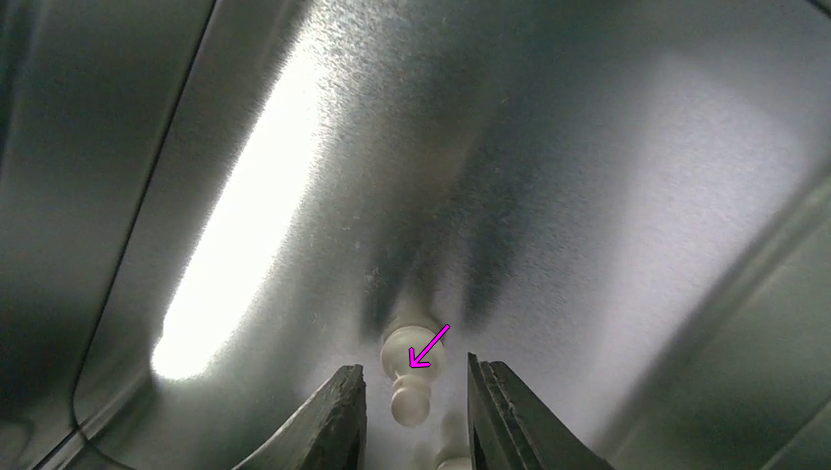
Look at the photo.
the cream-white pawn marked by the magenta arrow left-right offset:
left by 3 millimeters
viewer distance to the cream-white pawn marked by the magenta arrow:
93 millimeters
